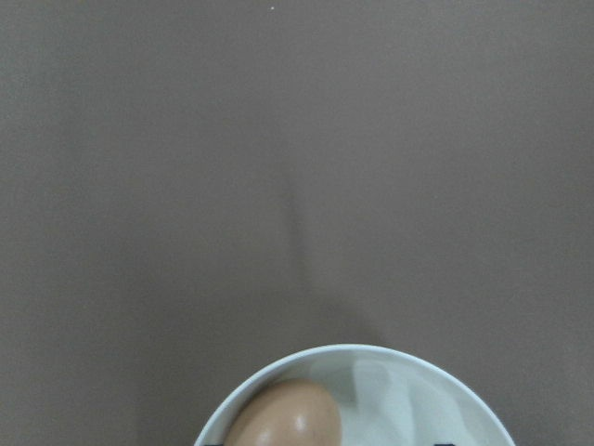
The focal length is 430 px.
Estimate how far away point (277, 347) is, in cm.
19.9
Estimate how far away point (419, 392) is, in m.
0.18
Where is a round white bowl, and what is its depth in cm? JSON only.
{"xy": [394, 399], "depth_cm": 18.8}
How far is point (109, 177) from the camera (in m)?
0.21
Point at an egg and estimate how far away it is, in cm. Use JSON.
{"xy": [293, 413], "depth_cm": 16.8}
